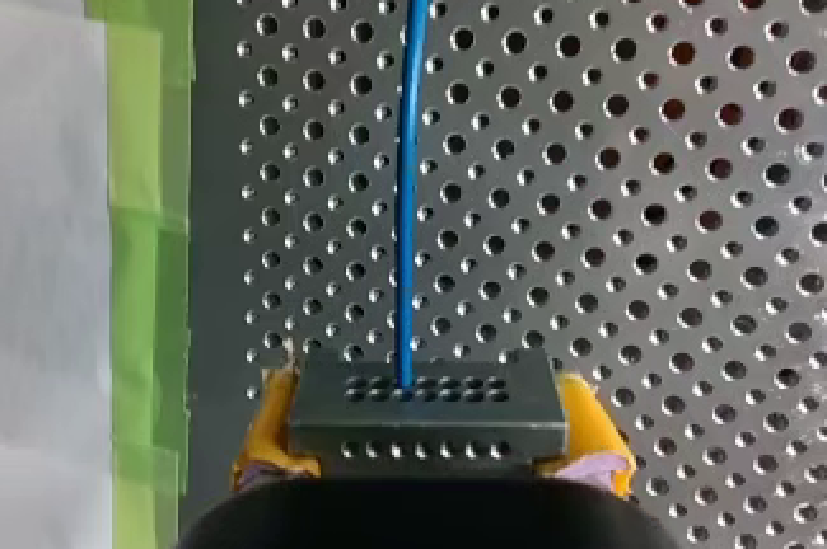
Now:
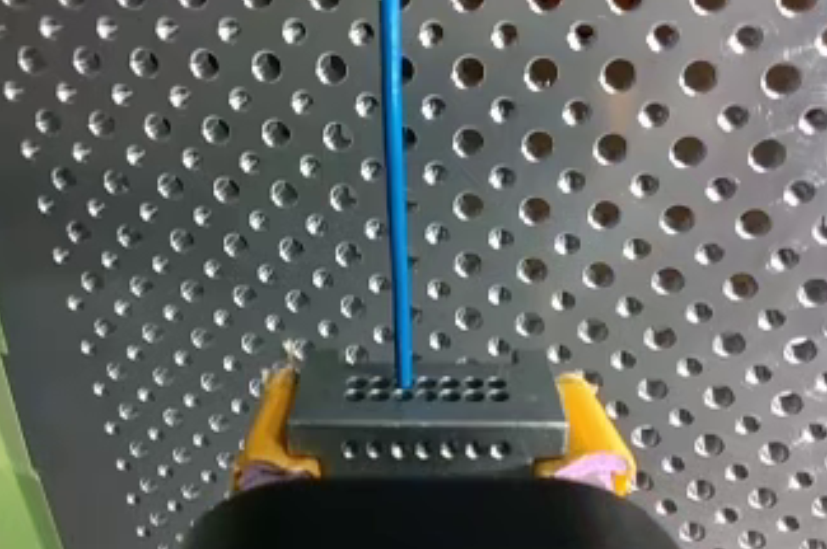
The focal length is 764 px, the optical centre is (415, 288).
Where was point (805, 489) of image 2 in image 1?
out of view
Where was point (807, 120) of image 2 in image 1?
[802, 403]
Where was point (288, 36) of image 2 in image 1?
[460, 309]
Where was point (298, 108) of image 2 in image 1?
[457, 352]
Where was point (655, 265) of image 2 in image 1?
[696, 484]
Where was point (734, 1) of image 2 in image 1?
[758, 329]
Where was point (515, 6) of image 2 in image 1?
[616, 312]
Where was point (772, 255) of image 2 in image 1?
[777, 486]
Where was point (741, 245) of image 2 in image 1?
[757, 477]
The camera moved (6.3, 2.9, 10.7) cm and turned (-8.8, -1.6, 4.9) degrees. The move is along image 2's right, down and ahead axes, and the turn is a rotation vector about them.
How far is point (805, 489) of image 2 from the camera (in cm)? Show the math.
Match in image 1: out of view, so can't triangulate
Depth ~ 25.6 cm
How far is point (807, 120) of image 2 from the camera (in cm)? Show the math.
Match in image 1: (802, 403)
Lens distortion: small
Corrected for the turn = (802, 403) rotated by (8.8, 1.6, -4.9) degrees = (829, 251)
Shift in y = 251 - 120 = 131 px
Pixels from centre = 251 - 288 = -37 px
Depth = (focal length * move down - pixels from centre * move ahead) / shift = (764 * 2.9 - (-37) * 10.7) / 131 = (2215.6 - (-395.9)) / 131 = 2611.5 / 131 = 19.9 cm
